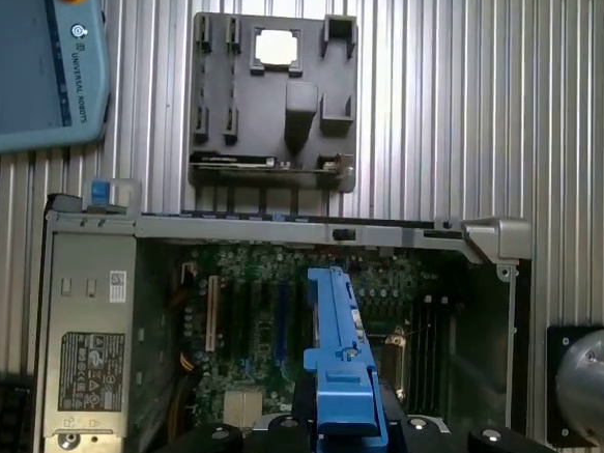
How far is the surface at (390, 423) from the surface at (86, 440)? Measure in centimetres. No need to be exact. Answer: 33
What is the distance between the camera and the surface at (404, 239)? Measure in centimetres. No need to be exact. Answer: 35
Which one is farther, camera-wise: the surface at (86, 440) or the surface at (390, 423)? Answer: surface at (86, 440)
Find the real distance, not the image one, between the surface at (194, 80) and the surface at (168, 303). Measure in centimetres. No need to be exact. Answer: 27
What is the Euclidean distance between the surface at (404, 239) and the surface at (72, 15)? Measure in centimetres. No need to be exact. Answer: 45
